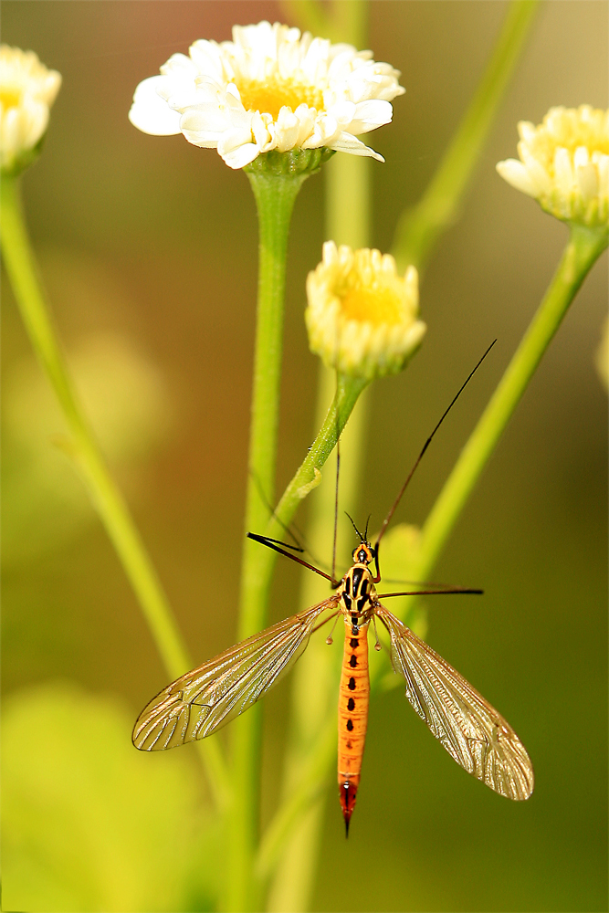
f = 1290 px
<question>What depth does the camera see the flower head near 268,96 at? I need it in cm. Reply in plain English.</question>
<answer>Relative to the camera, the flower head near 268,96 sits at a depth of 7.6 cm.</answer>
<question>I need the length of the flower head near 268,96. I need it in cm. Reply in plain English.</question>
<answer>Measured along its longest side, the flower head near 268,96 is about 1.6 cm.</answer>
